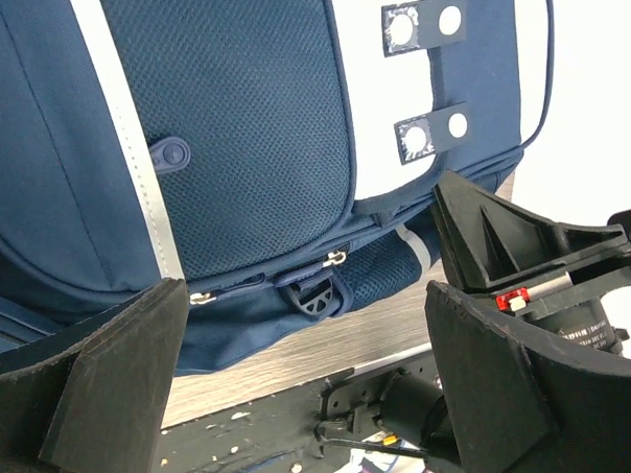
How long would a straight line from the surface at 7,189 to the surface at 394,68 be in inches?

7.3 inches

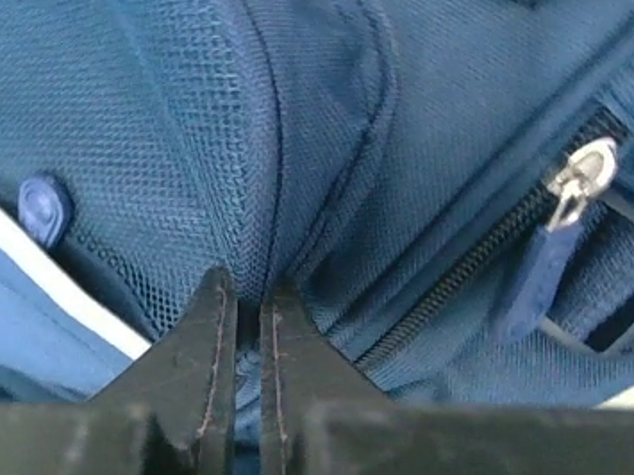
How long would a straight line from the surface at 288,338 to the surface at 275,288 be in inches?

1.0 inches

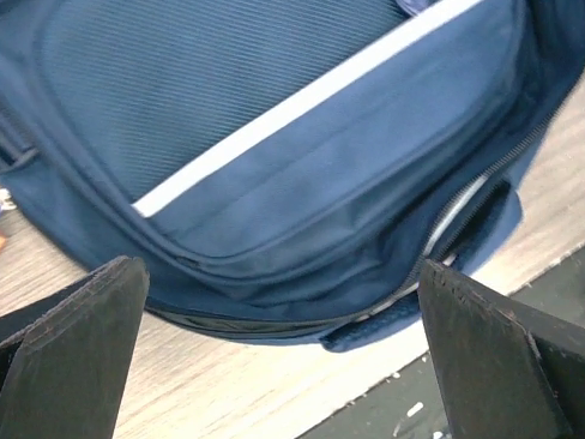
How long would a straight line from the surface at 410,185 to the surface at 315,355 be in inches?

5.4 inches

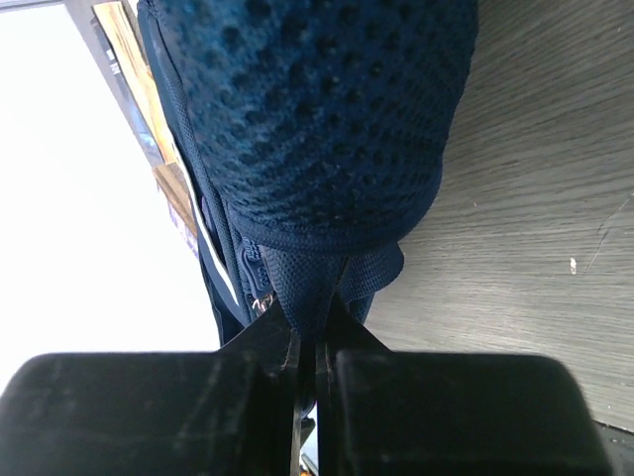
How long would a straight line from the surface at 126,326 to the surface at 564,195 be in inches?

33.0 inches

